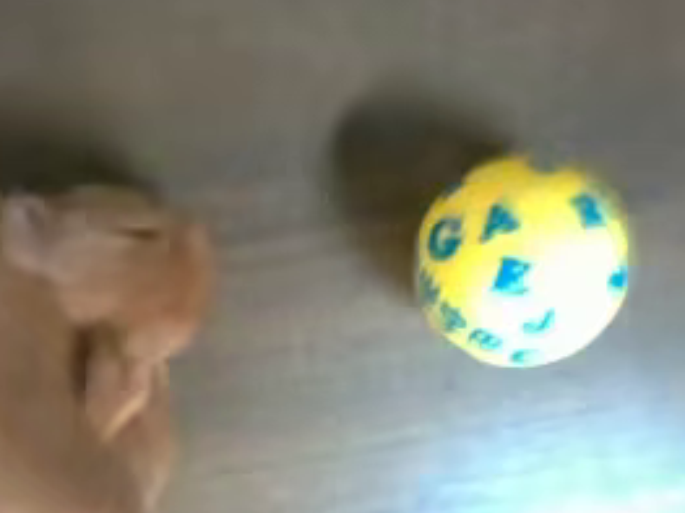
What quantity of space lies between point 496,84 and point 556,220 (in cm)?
7.8

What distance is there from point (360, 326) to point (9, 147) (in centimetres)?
13.7

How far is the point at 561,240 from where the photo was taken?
0.25 m

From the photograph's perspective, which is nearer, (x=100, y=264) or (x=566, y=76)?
(x=100, y=264)

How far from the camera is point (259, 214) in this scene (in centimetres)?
29.5

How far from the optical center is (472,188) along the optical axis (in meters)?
0.26

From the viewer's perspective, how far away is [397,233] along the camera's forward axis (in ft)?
1.00

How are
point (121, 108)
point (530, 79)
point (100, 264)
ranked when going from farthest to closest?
1. point (530, 79)
2. point (121, 108)
3. point (100, 264)

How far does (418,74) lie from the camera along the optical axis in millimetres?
305

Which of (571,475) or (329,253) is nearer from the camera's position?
(329,253)

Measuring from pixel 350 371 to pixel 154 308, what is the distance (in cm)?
9.7

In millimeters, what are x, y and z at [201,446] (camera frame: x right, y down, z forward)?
(-50, 67, 295)

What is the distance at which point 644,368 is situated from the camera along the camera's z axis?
32.8 cm

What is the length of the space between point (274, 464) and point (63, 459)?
10.3 centimetres

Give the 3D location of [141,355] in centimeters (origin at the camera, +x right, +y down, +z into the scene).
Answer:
(-5.5, 2.7, 22.6)

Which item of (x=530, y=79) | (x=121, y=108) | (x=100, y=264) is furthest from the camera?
(x=530, y=79)

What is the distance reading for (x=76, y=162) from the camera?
0.923 ft

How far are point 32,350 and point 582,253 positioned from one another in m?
0.16

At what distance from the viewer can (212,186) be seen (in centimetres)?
29.1

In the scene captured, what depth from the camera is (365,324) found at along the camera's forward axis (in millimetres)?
305

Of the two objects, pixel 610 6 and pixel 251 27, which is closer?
pixel 251 27

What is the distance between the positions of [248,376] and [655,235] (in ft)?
0.52

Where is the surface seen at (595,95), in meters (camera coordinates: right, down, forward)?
(0.090, -0.058, 0.319)
